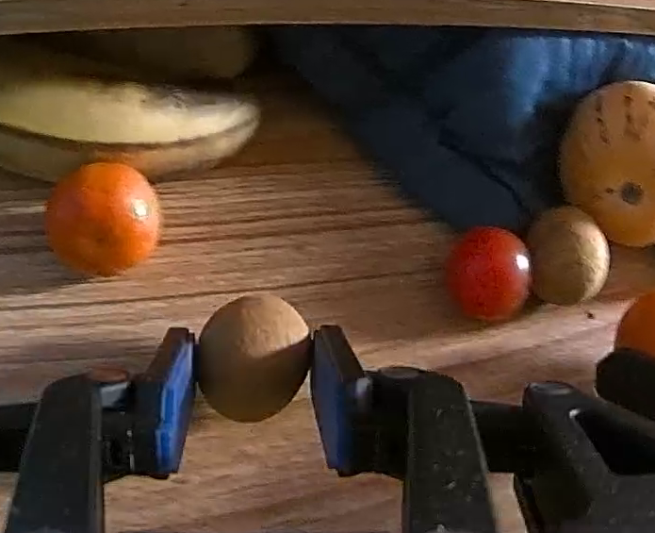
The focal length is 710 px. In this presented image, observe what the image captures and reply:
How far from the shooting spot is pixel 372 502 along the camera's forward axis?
6.82 inches

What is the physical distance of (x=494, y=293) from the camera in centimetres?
19.1

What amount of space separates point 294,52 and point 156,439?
0.448 feet

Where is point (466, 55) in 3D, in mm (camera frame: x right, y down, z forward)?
(41, -60, 192)

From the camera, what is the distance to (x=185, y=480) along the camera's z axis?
0.164 metres

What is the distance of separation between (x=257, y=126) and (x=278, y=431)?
0.095 m

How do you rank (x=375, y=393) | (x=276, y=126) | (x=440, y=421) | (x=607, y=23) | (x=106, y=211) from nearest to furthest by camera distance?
1. (x=440, y=421)
2. (x=375, y=393)
3. (x=106, y=211)
4. (x=607, y=23)
5. (x=276, y=126)

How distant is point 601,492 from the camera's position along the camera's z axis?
6.9 centimetres

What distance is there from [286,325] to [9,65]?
102 millimetres

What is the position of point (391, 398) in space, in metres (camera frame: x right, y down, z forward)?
(0.010, 0.021, 0.109)

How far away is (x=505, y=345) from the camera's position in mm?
201

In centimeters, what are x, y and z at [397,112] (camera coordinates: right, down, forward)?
(2.1, -4.6, 20.6)

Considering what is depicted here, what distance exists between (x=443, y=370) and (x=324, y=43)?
0.101m

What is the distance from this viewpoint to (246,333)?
0.144 meters

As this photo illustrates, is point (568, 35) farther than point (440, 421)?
Yes

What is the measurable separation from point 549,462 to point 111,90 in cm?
14.4

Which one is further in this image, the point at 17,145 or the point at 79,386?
the point at 17,145

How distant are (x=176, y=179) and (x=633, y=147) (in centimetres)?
13.7

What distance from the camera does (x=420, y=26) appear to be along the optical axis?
0.191 m

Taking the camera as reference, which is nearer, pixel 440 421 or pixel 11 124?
pixel 440 421

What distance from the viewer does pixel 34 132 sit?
0.167m

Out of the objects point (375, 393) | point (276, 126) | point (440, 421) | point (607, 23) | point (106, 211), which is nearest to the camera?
point (440, 421)

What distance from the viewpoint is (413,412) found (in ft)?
0.308
